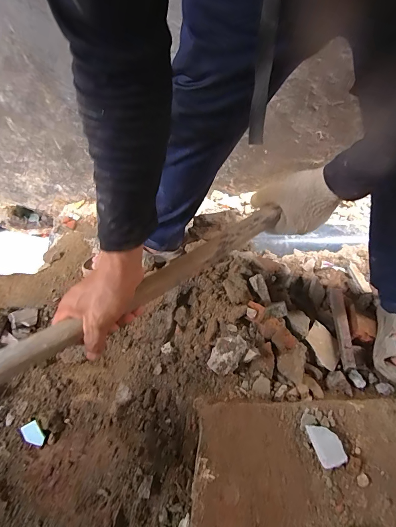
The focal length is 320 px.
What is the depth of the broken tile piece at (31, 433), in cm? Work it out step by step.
Edges: (26, 423), (40, 447)
Real size ≈ 6.0 cm
Size in pixels = √((40 − 26)² + (447 − 423)²) = 28 px
Depth = focal length × real size ÷ size in pixels = 320 × 6.0 ÷ 28 = 68.6 cm
